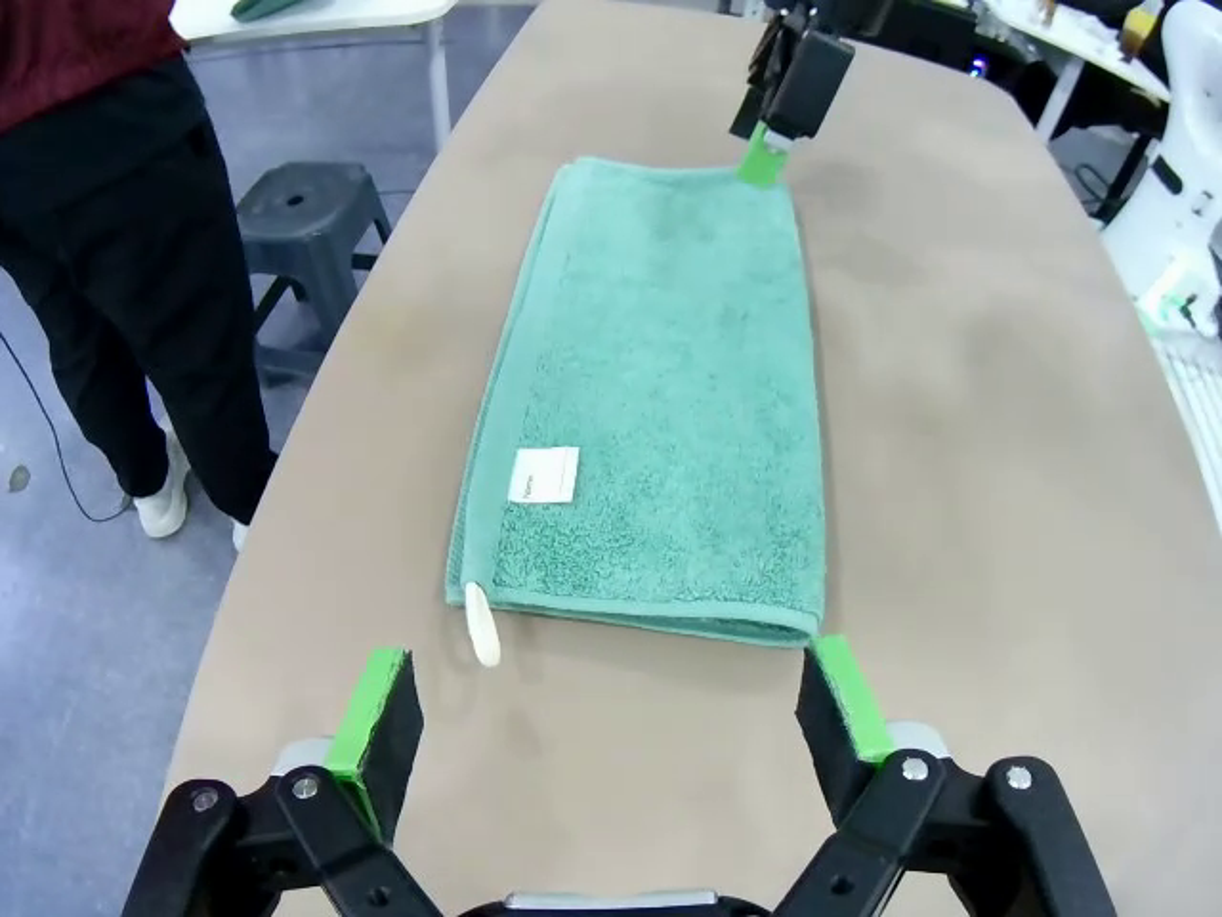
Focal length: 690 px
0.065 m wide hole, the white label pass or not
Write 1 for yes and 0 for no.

1

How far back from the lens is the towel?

0.367 m.

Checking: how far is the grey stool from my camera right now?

1.184 m.

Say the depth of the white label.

0.329 m.

